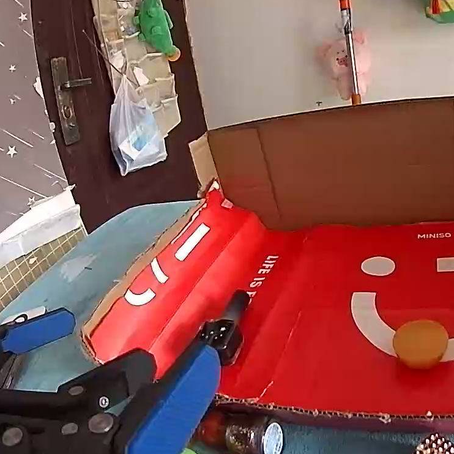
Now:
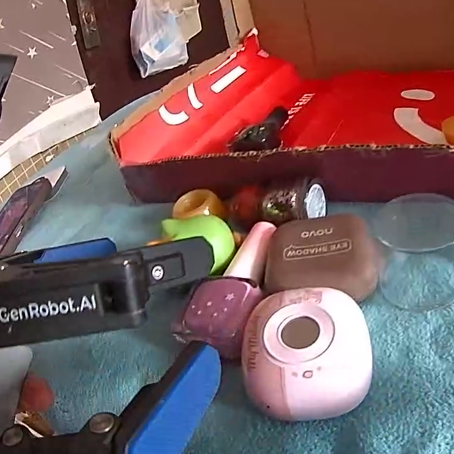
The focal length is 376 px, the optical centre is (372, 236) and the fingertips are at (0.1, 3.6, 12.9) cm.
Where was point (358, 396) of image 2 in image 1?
out of view
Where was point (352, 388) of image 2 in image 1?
out of view
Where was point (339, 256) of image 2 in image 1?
out of view
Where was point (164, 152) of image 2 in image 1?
[134, 340]
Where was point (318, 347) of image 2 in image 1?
out of view
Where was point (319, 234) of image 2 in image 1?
out of view
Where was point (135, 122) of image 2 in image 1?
[104, 314]
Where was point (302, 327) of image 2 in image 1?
out of view
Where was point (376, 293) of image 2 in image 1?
out of view
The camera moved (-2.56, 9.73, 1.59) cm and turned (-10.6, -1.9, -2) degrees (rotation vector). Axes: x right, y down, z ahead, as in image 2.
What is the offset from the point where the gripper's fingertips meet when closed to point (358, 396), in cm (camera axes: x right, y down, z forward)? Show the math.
Same point in image 1: out of view, so can't triangulate
Depth ≈ 11.4 cm
Right of the camera ≈ -0.5 cm
Down from the camera ≈ 5.2 cm
Offset = (right, down, depth) - fingertips = (-0.5, 5.2, 11.4) - (0.1, 3.6, 12.9) = (-0.6, 1.6, -1.5) cm
Between the fingers? maybe
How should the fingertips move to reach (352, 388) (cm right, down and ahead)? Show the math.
Same point in image 1: out of view, so can't triangulate
Depth ≈ 11.1 cm
Right of the camera ≈ -0.7 cm
Down from the camera ≈ 4.8 cm
Offset = (right, down, depth) - fingertips = (-0.7, 4.8, 11.1) - (0.1, 3.6, 12.9) = (-0.8, 1.2, -1.8) cm
Between the fingers? yes
